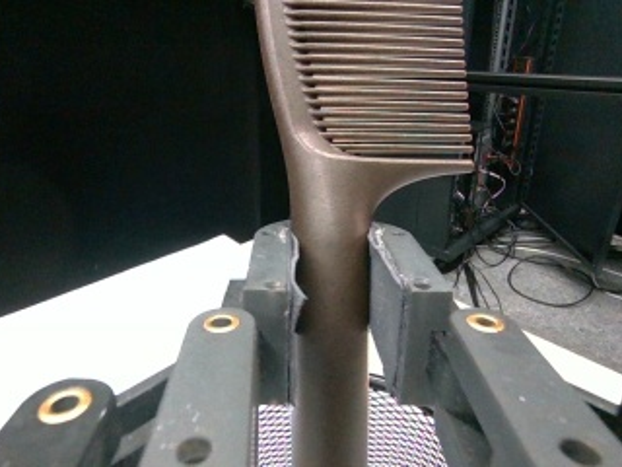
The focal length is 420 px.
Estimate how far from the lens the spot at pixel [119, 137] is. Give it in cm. That's 99 centimeters.
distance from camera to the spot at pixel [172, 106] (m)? Roughly 1.07 meters from the viewpoint.
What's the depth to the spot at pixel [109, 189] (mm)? 997 millimeters.
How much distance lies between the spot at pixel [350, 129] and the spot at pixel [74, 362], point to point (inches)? It's about 12 inches.
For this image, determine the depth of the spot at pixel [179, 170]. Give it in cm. 112 centimeters or so.
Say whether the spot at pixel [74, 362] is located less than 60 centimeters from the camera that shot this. yes
